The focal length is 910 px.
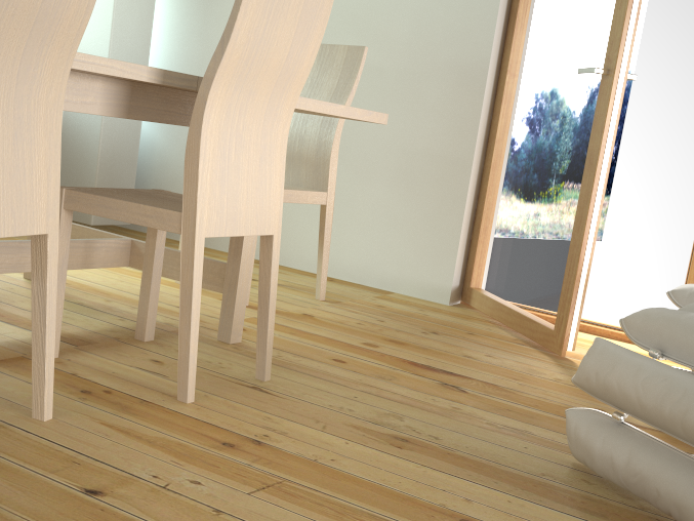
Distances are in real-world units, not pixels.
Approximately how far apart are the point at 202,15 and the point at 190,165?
275cm

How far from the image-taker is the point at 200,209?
2.08 m

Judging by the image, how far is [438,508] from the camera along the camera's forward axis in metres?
1.72

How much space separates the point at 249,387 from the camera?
232cm

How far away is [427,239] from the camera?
404 cm

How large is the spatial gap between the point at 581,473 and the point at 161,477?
953mm

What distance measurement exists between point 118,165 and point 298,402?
2654 millimetres

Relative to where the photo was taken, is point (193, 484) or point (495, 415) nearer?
point (193, 484)

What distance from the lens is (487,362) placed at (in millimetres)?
3007

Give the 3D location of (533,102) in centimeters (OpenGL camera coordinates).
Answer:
(75, 63, -365)

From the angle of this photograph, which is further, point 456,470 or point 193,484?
point 456,470

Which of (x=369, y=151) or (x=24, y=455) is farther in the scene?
(x=369, y=151)

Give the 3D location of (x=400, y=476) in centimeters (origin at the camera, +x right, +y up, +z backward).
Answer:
(11, -44, -186)

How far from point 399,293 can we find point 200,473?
247 centimetres

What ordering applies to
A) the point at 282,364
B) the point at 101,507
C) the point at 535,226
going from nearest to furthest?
1. the point at 101,507
2. the point at 282,364
3. the point at 535,226

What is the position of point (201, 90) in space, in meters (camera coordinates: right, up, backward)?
(-0.33, 0.38, -2.04)

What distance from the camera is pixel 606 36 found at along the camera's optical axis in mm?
3174

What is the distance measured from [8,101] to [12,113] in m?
0.03

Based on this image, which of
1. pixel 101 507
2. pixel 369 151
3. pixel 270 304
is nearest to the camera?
pixel 101 507

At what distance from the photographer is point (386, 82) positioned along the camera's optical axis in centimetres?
410

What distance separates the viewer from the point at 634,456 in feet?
6.13

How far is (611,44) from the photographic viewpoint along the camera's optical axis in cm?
311

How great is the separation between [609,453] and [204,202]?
1.05m
